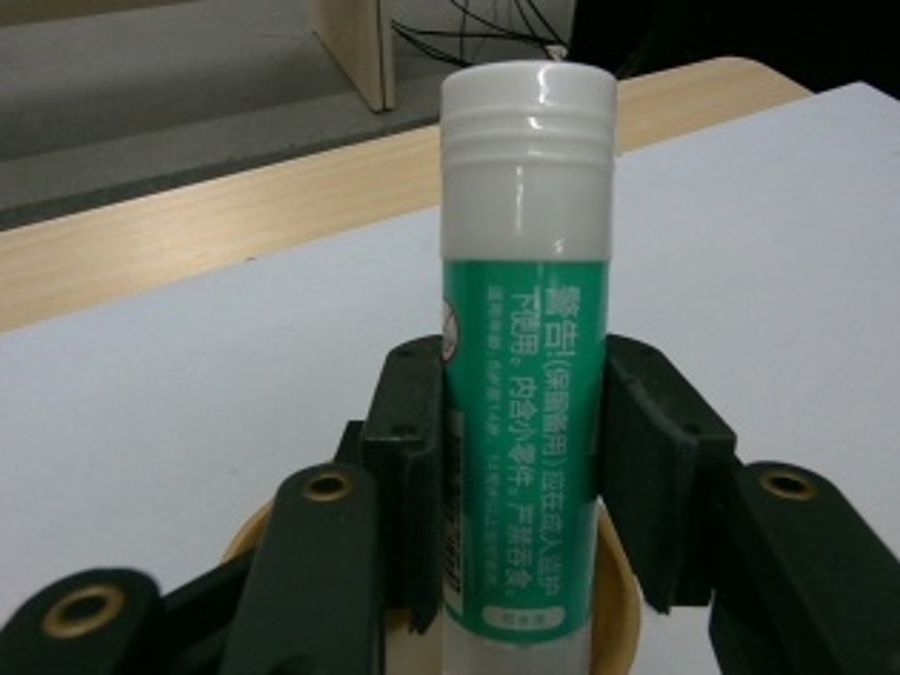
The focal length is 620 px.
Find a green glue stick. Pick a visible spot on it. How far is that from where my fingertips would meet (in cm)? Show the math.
Where the fingertips would meet: pixel (520, 384), depth ≈ 11.4 cm
Green glue stick: pixel (530, 110), depth ≈ 8.1 cm
Forward = object depth - fingertip depth = 8.1 - 11.4 = -3.3 cm
Right of the fingertips ≈ -0.2 cm
Down from the fingertips ≈ -3.8 cm
Straight-line distance = √(forward² + right² + down²) = √((-3.3)² + (-0.2)² + (-3.8)²) = 5.0 cm
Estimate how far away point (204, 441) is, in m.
0.214
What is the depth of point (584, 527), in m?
0.086
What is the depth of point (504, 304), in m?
0.084
